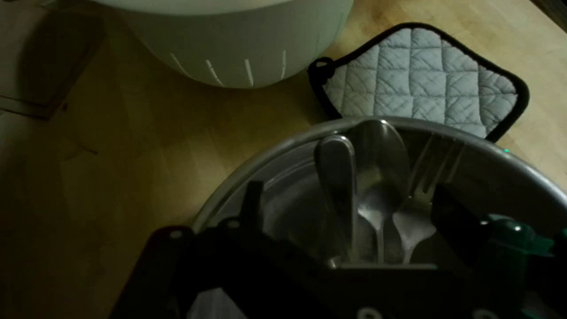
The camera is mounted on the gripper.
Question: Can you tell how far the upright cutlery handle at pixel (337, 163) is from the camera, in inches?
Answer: 7.2 in

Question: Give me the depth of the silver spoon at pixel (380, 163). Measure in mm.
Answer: 186 mm

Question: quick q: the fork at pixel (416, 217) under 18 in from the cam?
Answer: yep

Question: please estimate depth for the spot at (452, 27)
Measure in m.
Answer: 0.363 m

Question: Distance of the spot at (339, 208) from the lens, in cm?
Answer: 18.9 cm

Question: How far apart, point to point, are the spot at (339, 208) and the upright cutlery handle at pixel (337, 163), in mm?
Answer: 27 mm

